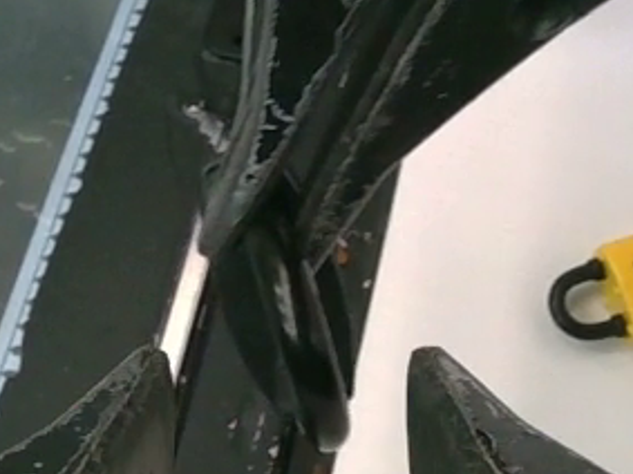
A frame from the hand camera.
Query: I'd like the distance from the camera to pixel <587, 338>. In metres, please.
Result: 0.417 meters
Query: For this image, determine the depth of pixel <479, 157>. In metres, please.
Result: 0.464 meters
Query: Give me the depth of pixel <285, 72>. In metres, please.
Result: 0.136 meters
Query: Pixel <587, 90>: less than 0.4 meters from camera? Answer yes or no.
Result: no
Query: Along the viewing direction, how far away is pixel <546, 401>, in metres?
Result: 0.412 meters
Query: Work out how far pixel <587, 90> is from pixel <546, 401>. In metres, please.
Result: 0.164 meters
Query: Quick one: depth of pixel <95, 220>, in metres?
Result: 0.434 meters
Query: For this image, determine the depth of pixel <59, 25>. In metres, please.
Result: 0.481 meters
